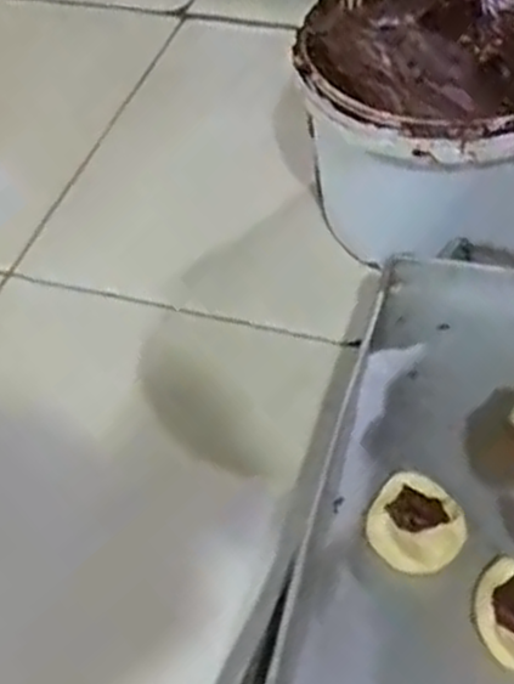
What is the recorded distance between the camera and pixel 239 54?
891 millimetres

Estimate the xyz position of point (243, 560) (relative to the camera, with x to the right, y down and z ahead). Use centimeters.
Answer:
(-0.8, 14.2, 61.7)

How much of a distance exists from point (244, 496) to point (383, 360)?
0.130 m

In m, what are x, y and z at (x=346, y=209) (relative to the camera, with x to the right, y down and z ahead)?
(0.072, -0.106, 0.740)

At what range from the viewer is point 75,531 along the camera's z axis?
63.6 centimetres

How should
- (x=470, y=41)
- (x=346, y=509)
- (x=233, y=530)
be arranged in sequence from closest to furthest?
1. (x=346, y=509)
2. (x=233, y=530)
3. (x=470, y=41)

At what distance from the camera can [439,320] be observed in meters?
0.634

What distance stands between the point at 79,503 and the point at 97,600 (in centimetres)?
6.6

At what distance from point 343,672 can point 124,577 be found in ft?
0.568

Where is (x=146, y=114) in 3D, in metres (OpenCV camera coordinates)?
(-0.108, -0.222, 0.910)

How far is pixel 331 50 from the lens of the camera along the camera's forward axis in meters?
0.695

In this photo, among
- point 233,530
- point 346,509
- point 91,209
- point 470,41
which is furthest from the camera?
point 91,209

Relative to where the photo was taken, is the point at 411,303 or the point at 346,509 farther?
the point at 411,303

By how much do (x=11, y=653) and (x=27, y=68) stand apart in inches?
27.73

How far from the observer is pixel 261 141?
84.6cm

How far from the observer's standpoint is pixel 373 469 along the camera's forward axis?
0.574m

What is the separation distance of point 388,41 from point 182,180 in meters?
0.241

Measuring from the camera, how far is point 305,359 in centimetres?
64.7

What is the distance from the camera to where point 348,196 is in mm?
742

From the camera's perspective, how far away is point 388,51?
0.700 m

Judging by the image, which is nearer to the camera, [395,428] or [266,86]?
[395,428]

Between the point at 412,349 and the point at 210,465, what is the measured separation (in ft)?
0.518
